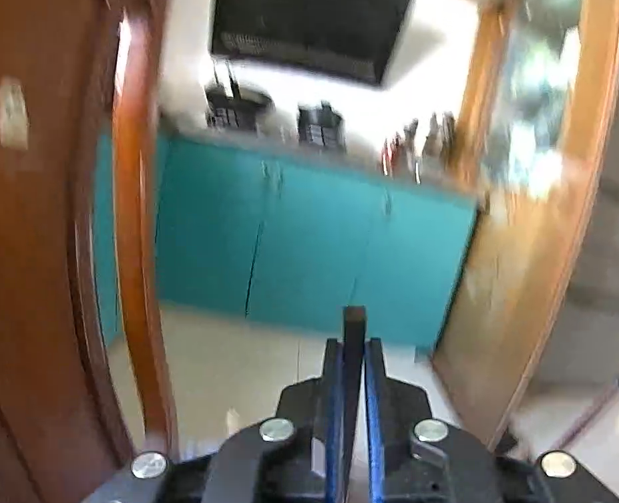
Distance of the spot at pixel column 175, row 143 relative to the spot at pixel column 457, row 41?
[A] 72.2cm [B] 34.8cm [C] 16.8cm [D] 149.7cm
D

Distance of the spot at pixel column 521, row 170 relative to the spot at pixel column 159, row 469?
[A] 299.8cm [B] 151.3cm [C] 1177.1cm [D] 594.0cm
B

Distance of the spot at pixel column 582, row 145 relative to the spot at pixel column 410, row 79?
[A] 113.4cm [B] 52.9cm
A

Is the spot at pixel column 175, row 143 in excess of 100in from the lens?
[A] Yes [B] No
B

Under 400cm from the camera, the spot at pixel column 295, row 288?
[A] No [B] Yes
B

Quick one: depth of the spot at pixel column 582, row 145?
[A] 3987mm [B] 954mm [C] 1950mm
B

